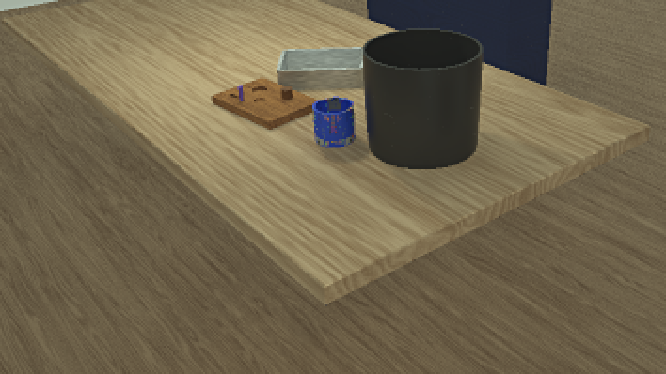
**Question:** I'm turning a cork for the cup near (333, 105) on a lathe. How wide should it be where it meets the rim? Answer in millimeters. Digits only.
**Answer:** 59

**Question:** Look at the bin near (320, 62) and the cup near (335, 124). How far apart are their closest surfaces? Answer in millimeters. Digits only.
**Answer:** 177

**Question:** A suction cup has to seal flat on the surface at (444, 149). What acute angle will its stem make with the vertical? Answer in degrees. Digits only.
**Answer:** 87

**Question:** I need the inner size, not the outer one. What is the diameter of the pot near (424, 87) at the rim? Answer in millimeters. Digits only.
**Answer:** 174

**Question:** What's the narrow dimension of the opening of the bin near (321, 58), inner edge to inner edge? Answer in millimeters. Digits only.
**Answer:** 104

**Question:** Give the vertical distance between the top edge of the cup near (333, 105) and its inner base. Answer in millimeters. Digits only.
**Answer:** 51

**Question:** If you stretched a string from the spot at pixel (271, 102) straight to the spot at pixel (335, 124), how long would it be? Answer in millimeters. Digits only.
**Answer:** 197

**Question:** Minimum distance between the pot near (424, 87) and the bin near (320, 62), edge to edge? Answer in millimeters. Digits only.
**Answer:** 170

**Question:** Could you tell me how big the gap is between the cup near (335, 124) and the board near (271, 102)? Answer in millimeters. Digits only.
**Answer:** 74

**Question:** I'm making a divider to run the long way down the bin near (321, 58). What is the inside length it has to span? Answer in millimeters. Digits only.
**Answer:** 150

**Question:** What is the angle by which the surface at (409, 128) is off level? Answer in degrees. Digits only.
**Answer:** 88

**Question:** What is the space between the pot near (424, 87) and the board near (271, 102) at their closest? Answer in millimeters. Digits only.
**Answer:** 138

